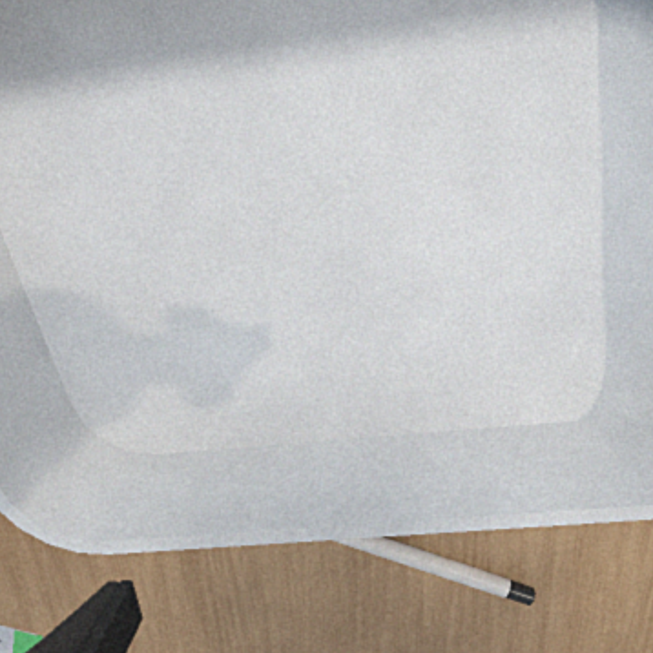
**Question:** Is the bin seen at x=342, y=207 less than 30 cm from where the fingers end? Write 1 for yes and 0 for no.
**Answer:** 1

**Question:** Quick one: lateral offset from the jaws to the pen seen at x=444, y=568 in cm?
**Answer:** The side-to-side move that centers the gripper on the pen seen at x=444, y=568 is 0.6 cm to the right.

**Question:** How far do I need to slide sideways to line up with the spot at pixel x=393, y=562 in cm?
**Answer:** To line the gripper up with the spot at pixel x=393, y=562, it needs to move 1.8 cm to the left.

